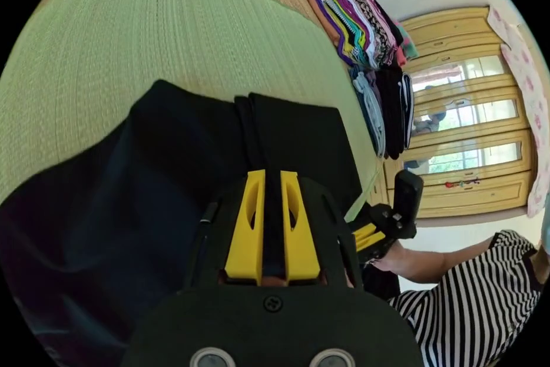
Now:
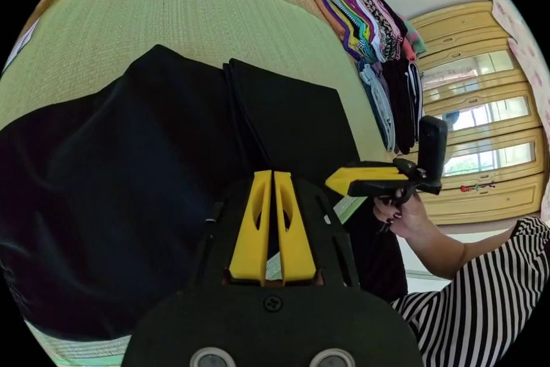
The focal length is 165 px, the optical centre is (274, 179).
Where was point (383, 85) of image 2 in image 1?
[376, 94]
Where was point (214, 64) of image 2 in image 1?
[224, 97]
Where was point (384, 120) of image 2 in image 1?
[375, 127]
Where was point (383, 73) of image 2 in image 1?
[376, 82]
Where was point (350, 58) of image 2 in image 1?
[343, 65]
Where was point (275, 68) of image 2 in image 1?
[281, 92]
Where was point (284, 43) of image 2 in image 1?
[287, 59]
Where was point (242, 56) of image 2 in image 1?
[249, 82]
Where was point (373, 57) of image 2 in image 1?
[366, 64]
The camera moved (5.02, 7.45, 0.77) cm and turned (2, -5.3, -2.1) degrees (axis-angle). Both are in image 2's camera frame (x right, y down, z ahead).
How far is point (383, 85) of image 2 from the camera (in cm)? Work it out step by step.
Match in image 1: (376, 94)
Lens distortion: too large to triangulate
Depth by eye ≈ 61.0 cm
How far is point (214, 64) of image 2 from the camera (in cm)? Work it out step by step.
Match in image 1: (224, 97)
Lens distortion: too large to triangulate
Depth by eye ≈ 23.6 cm
